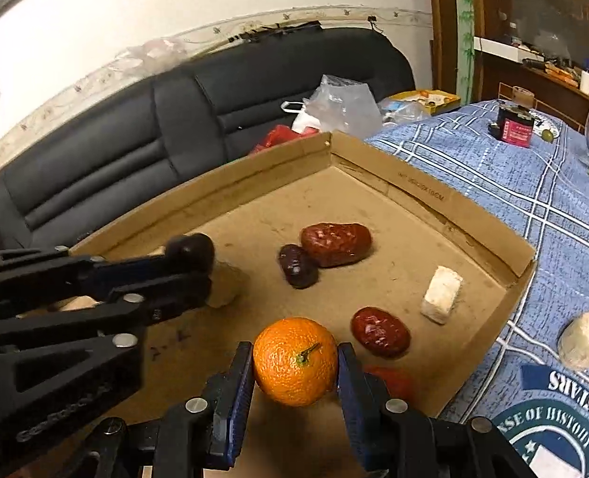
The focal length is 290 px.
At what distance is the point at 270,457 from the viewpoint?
104 millimetres

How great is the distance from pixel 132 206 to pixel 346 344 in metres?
0.923

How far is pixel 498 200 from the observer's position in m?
0.229

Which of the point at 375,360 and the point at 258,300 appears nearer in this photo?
the point at 375,360

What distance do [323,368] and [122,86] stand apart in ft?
3.992

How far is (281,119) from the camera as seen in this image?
944 millimetres

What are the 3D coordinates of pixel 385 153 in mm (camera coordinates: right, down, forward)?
(72, -70, 218)

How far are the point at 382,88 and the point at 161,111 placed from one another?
0.830 m

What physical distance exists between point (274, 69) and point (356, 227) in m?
0.946

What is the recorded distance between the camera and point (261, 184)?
243 mm

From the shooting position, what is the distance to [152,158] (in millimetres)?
848

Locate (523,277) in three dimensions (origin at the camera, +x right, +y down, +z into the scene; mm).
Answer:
(141, 18, 137)

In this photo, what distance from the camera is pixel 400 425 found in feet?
0.201

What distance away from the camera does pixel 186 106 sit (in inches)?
32.94

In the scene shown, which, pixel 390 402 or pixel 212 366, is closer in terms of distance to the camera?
pixel 390 402

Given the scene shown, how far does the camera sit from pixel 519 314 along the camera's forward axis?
0.142 metres

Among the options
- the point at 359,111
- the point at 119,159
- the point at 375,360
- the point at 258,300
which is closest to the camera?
the point at 375,360

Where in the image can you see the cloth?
(580, 242)
